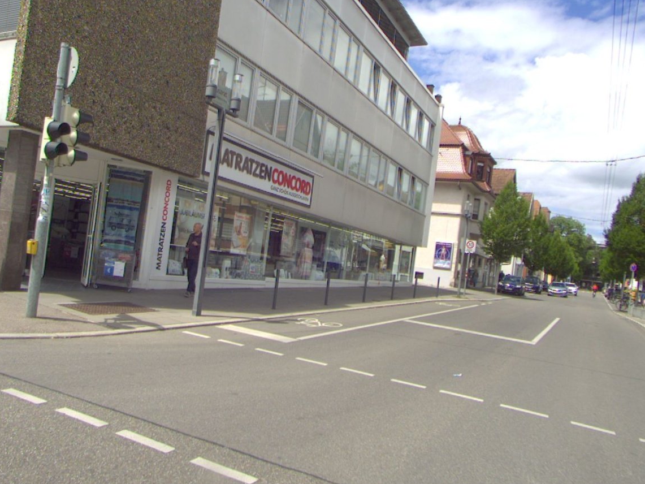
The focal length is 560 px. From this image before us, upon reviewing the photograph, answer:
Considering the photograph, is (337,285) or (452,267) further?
(452,267)

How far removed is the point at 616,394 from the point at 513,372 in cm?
143

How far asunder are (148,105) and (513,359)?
29.0 ft

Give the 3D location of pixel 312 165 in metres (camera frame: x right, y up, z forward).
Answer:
(-0.36, 2.54, 19.33)

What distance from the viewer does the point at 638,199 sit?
1494 inches

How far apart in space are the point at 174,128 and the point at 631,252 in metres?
34.0

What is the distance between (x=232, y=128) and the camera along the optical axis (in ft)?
48.6

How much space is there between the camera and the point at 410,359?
30.4 ft

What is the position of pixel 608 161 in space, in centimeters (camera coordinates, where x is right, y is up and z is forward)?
(1513, 408, 3168)

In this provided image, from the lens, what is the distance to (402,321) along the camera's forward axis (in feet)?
49.4

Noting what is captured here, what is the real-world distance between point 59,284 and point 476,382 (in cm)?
855

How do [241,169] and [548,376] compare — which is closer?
[548,376]

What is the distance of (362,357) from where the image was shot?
889 centimetres

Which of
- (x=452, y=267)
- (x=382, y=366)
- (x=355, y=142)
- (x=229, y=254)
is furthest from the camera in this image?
(x=452, y=267)

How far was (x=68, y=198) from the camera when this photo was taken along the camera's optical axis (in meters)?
27.7

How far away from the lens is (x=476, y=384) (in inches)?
316

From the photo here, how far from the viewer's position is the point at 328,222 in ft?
78.5

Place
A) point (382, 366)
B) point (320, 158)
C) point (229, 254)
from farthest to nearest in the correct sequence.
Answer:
point (320, 158), point (229, 254), point (382, 366)

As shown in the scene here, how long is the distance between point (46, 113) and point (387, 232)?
19504 millimetres

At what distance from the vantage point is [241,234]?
16527mm

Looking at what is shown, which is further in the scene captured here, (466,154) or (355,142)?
(466,154)

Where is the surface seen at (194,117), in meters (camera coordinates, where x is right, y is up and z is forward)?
(-3.04, 2.83, 13.01)

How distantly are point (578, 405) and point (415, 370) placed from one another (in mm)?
2114
